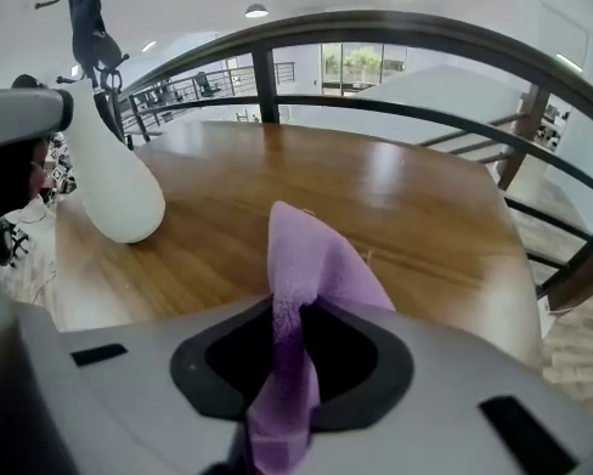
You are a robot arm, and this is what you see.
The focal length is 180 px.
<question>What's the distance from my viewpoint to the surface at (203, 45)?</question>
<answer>0.404 m</answer>
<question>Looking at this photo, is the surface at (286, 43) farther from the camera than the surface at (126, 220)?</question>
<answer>yes</answer>
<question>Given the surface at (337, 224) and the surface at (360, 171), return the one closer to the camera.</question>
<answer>the surface at (337, 224)</answer>
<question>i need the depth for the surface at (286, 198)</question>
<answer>0.247 m</answer>
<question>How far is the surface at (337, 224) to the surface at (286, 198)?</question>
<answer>0.081 m</answer>
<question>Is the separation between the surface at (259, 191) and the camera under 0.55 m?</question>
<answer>yes</answer>
